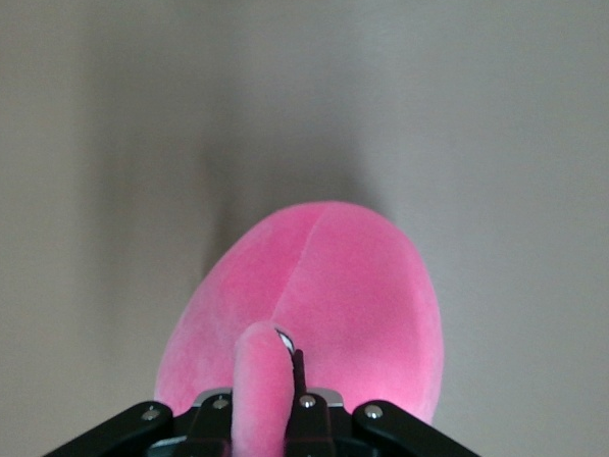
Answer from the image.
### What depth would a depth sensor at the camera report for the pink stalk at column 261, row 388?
11.3 centimeters

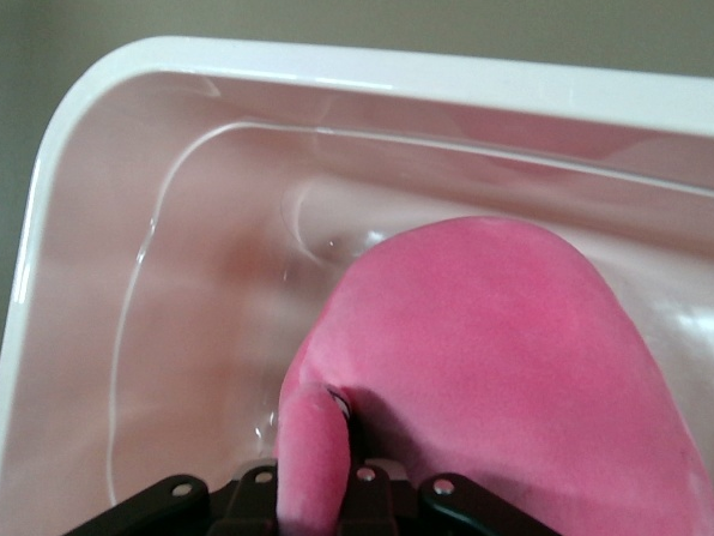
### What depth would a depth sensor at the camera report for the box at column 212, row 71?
13.5 centimeters

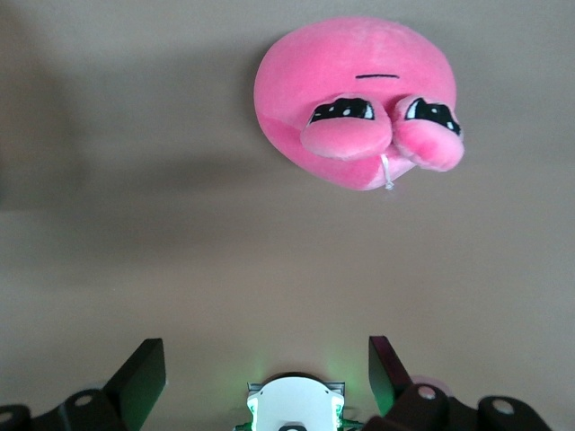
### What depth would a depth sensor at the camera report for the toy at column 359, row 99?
24.8 centimeters

